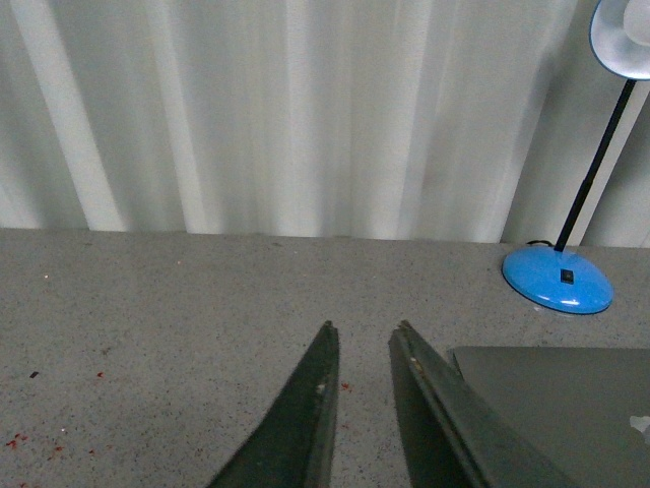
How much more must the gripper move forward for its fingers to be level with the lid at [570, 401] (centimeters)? 18.4 centimeters.
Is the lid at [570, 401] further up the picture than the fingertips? No.
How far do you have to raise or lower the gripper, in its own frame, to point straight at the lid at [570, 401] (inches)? You'd move 9.8 inches down.
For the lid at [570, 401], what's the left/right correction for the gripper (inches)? My estimate is 8.9 inches right.
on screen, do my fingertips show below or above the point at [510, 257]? The fingertips appear below the point at [510, 257] in the photo.
